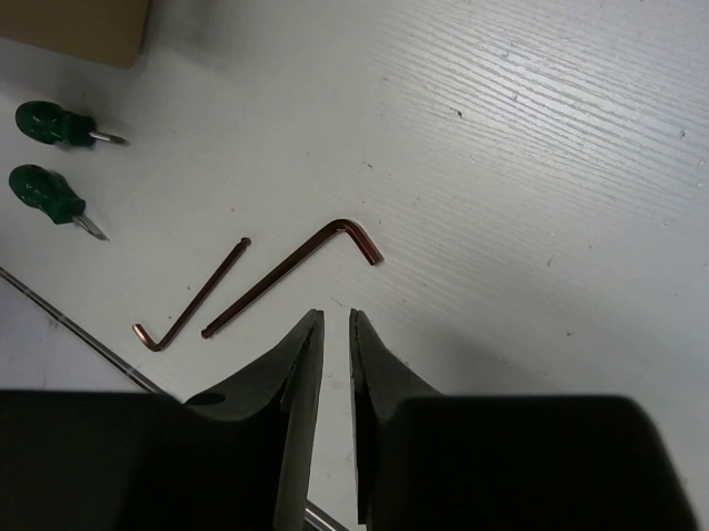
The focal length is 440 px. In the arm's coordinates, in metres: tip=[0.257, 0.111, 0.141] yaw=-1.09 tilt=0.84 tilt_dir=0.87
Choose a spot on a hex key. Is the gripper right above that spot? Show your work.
Hex key: at (340, 226)
Spot straight below the gripper: (427, 275)
Gap right in the image ≈ -0.057 m
Gap up in the image ≈ 0.030 m
Image right, in the arm's axes = (cos(yaw), sin(yaw)) = (cos(-1.09), sin(-1.09)) = (0.462, -0.887)
Image up, in the arm's axes = (-sin(yaw), cos(yaw)) = (0.887, 0.462)
Move = gap right × image right + gap up × image up = -0.057 × (0.462, -0.887) + 0.030 × (0.887, 0.462) = (0.000, 0.064) m
Target = tip + move = (0.257, 0.111) + (0.000, 0.064) = (0.257, 0.175) m
Distance to move = √(0.000² + 0.064²) = 0.064 m
Lined up (within 0.02 m)? 0.064 ≥ 0.02, so no
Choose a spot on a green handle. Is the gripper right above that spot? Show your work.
Green handle: at (40, 188)
Spot straight below the gripper: (427, 275)
Gap right in the image ≈ -0.326 m
Gap up in the image ≈ 0.057 m
Image right, in the arm's axes = (cos(yaw), sin(yaw)) = (cos(-1.09), sin(-1.09)) = (0.462, -0.887)
Image up, in the arm's axes = (-sin(yaw), cos(yaw)) = (0.887, 0.462)
Move = gap right × image right + gap up × image up = -0.326 × (0.462, -0.887) + 0.057 × (0.887, 0.462) = (-0.100, 0.315) m
Target = tip + move = (0.257, 0.111) + (-0.100, 0.315) = (0.157, 0.426) m
Distance to move = √((-0.100)² + 0.315²) = 0.330 m
Lined up (within 0.02 m)? 0.330 ≥ 0.02, so no
